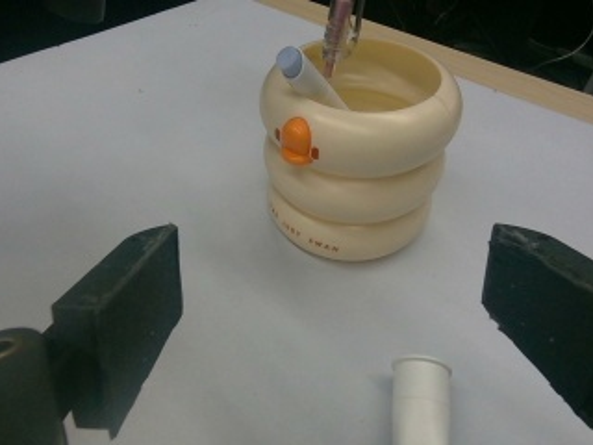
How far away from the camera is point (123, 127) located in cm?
34.0

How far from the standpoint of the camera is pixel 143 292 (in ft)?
0.251

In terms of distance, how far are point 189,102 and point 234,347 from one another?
9.68 inches

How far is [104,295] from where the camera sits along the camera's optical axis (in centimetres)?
6.6

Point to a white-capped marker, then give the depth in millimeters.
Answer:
[304,78], 171 millimeters

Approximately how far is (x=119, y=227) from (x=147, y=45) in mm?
281

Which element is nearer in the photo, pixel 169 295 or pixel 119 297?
pixel 119 297

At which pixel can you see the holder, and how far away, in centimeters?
(362, 175), 18.5 centimeters

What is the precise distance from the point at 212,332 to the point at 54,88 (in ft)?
1.045

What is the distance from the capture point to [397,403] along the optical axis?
0.168m

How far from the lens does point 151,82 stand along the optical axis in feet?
1.282

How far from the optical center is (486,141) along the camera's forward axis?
1.051 feet

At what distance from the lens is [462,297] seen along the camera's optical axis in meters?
0.223

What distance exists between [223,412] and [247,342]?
0.117ft

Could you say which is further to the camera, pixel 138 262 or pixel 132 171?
pixel 132 171

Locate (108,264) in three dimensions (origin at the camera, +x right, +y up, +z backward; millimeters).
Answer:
(-36, -8, -76)

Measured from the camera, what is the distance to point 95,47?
0.445m

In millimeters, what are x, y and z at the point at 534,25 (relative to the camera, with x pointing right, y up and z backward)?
(837, 694, -1406)

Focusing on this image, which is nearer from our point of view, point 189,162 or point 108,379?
point 108,379
